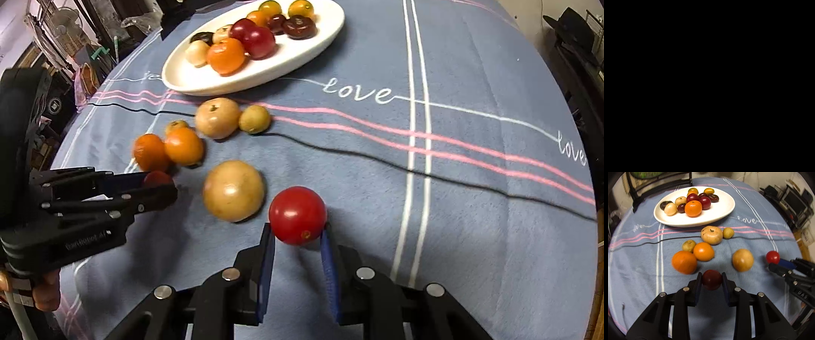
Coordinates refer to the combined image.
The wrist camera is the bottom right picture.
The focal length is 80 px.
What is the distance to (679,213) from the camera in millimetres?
197

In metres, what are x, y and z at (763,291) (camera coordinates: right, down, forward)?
(0.115, 0.083, 0.134)

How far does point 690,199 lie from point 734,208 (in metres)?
0.144

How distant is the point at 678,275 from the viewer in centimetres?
14.1

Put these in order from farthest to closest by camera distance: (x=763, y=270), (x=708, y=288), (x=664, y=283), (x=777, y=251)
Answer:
1. (x=777, y=251)
2. (x=763, y=270)
3. (x=664, y=283)
4. (x=708, y=288)

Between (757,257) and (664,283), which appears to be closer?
(664,283)

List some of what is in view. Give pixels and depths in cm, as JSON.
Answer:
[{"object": "white oval plate", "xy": [724, 214], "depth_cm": 16.2}, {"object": "dark red plum", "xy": [712, 282], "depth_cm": 10.5}, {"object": "tomato", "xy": [772, 257], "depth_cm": 11.9}]

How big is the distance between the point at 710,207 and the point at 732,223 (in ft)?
0.286

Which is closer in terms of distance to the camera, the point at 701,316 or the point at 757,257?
the point at 701,316

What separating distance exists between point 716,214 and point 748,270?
0.537ft

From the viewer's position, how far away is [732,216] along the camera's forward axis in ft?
0.686

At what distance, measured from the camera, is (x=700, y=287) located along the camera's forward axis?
0.095 m

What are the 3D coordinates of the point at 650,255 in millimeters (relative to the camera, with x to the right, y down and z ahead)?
(-144, 3, 149)

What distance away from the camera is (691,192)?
8.06 inches

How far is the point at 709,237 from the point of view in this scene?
0.150 meters

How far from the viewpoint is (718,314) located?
0.114 m

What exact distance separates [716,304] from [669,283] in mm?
99

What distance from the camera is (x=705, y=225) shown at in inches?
7.48
